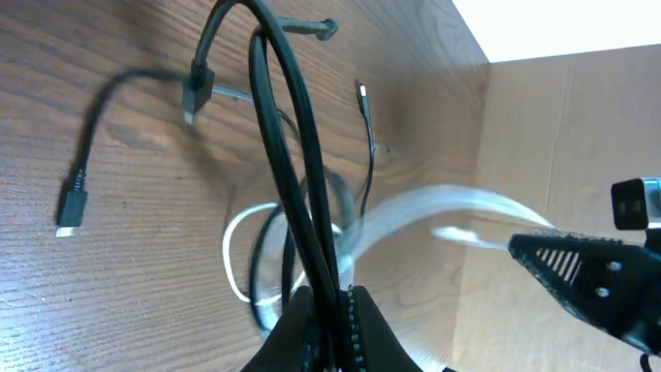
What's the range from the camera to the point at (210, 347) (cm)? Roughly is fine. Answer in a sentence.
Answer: In camera coordinates, the point at (210, 347) has a depth of 27 cm.
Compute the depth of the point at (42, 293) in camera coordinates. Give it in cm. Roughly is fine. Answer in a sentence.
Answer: The range from the camera to the point at (42, 293) is 18 cm.
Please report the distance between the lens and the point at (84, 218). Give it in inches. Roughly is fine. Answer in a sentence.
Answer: Looking through the camera, the point at (84, 218) is about 8 in away.
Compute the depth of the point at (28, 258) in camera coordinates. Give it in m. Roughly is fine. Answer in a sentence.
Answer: Seen from the camera, the point at (28, 258) lies at a depth of 0.18 m.
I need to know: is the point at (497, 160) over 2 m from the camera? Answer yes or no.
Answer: no
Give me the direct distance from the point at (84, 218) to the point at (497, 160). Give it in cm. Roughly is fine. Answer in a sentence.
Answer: The distance from the point at (84, 218) to the point at (497, 160) is 89 cm.
